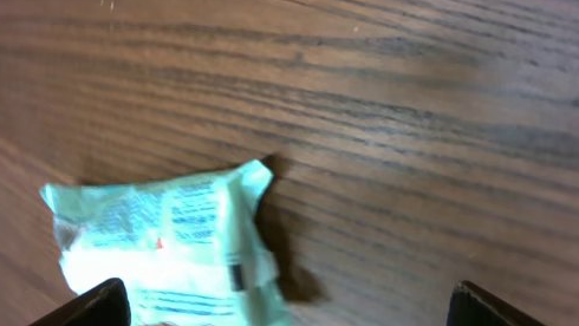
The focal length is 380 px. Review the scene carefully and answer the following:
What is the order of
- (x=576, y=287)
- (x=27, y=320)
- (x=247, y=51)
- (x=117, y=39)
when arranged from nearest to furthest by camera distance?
(x=576, y=287), (x=247, y=51), (x=117, y=39), (x=27, y=320)

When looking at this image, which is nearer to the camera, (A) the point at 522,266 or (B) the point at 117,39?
(A) the point at 522,266

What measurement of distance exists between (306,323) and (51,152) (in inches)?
6.75

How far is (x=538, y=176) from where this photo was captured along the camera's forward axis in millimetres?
134

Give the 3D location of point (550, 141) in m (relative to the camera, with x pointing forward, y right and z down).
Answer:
(0.132, 0.090, -0.008)

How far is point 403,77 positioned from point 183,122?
4.04 inches

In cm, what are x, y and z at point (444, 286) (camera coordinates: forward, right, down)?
(15.0, 6.1, 4.8)

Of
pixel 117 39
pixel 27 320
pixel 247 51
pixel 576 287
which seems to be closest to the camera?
pixel 576 287

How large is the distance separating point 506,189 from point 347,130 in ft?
0.203

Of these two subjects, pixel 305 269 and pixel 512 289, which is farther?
pixel 305 269

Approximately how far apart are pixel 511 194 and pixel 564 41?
0.054m

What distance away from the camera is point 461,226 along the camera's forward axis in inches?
5.72

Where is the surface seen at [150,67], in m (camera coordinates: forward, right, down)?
(0.187, -0.068, -0.047)

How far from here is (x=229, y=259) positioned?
14.5cm

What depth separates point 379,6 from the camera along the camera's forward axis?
0.146 meters

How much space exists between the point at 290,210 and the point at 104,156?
10.9cm

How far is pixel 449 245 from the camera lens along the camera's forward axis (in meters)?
0.148

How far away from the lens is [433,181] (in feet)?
0.482

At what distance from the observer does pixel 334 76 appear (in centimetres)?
15.5

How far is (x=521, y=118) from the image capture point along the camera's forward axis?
13.4cm

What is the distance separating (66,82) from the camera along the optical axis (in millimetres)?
208

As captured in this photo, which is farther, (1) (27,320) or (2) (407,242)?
(1) (27,320)

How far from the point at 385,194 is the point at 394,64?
5.1cm
